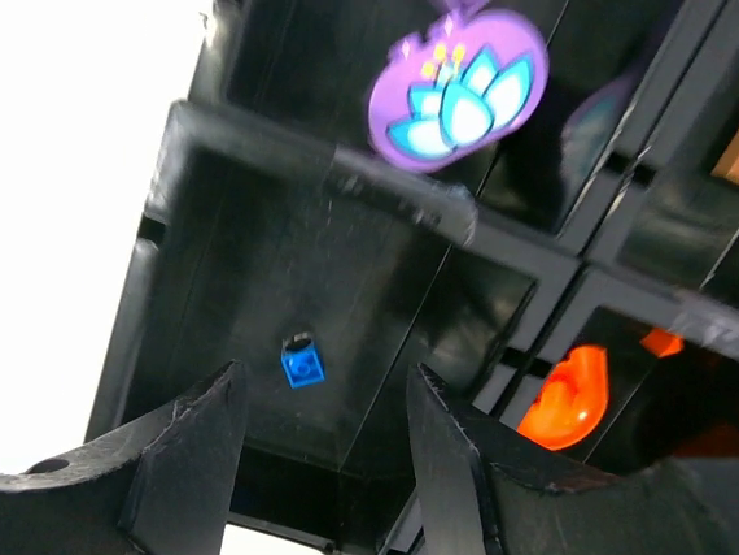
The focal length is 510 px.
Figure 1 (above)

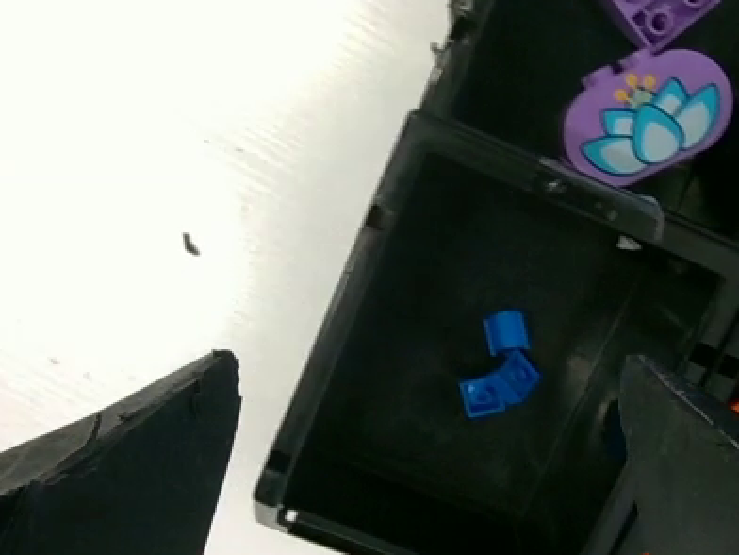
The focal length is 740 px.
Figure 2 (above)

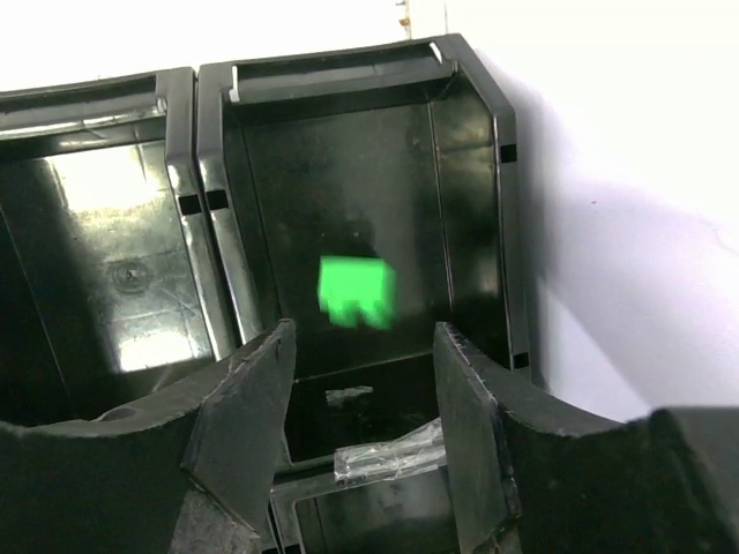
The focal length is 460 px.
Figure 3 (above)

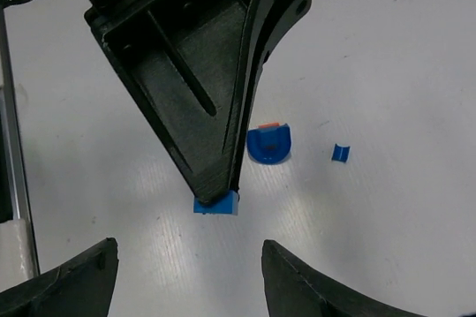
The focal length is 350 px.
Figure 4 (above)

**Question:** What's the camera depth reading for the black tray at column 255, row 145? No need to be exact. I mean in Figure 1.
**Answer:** 129 mm.

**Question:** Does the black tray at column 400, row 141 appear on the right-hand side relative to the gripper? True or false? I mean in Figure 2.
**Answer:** False.

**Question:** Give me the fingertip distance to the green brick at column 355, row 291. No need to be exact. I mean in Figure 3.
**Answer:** 108 mm.

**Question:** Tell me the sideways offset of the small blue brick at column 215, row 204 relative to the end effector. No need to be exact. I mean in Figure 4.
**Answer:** Right 12 mm.

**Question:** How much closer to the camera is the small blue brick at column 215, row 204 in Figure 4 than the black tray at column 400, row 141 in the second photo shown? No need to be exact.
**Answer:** 84 mm.

